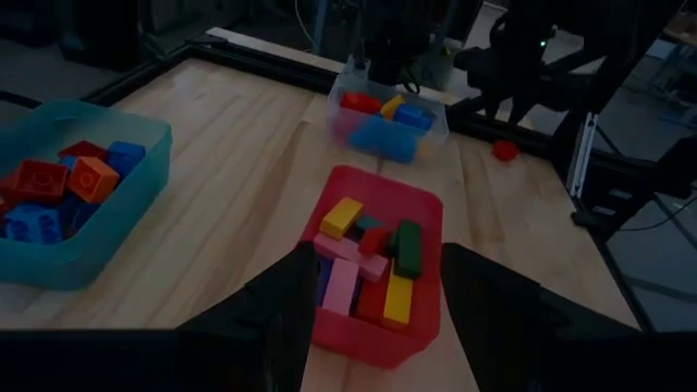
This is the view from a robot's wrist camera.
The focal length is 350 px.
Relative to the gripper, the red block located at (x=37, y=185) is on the left.
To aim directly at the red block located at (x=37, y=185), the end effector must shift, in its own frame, down.
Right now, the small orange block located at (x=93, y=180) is 13.0 inches from the gripper tips.
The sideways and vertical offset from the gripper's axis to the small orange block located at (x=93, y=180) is 9.8 inches left and 1.5 inches down.
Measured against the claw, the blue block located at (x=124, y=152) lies left.
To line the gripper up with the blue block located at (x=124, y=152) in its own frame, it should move 10.0 inches left and 1.0 inches down.
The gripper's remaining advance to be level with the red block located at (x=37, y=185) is 7.6 inches.
